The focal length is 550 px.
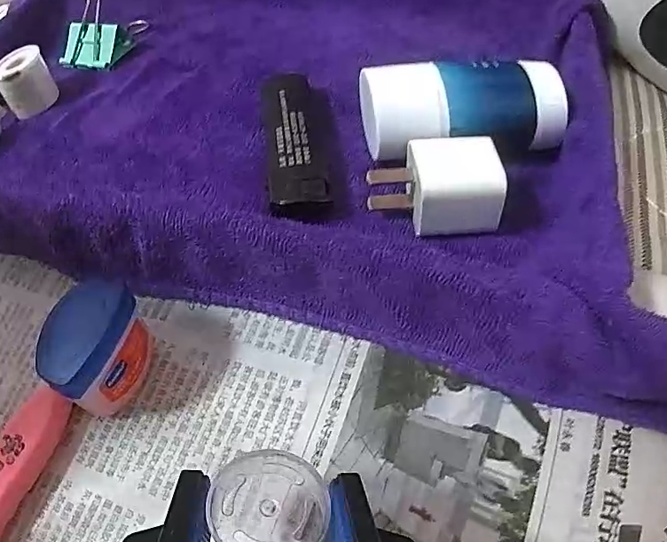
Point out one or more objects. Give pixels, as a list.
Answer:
- clear cap [268,514]

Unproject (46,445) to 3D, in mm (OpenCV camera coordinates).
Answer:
(-88, 52, 145)

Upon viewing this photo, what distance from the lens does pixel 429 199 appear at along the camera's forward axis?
17.0 centimetres

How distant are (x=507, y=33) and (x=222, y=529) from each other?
0.845ft

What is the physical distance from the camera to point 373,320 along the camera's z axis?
159 mm

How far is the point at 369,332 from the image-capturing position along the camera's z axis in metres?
0.164

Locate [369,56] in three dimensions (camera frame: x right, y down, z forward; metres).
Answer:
(0.020, -0.107, 0.256)

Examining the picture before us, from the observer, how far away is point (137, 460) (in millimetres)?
149

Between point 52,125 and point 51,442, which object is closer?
point 51,442

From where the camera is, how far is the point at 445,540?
0.133 metres

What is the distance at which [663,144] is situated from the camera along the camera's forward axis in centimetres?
22.5

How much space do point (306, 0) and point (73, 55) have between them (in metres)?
0.136

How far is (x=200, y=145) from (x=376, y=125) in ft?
0.259

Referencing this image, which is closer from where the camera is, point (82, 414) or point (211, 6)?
point (82, 414)

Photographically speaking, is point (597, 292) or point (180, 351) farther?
point (180, 351)

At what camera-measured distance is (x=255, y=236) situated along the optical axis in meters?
0.149

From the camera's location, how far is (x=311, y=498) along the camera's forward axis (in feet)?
0.392

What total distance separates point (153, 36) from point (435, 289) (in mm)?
243
